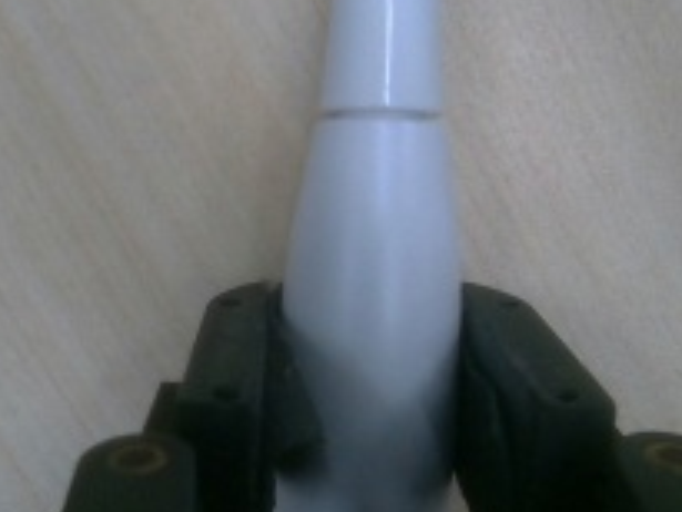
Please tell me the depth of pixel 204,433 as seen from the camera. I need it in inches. 2.7 inches
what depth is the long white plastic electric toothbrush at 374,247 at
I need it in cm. 8.2 centimeters
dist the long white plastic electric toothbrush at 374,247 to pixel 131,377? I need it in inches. 2.1 inches
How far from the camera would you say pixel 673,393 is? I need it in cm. 11.9 centimeters
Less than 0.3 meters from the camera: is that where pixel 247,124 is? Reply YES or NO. YES
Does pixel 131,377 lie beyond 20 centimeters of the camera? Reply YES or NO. NO
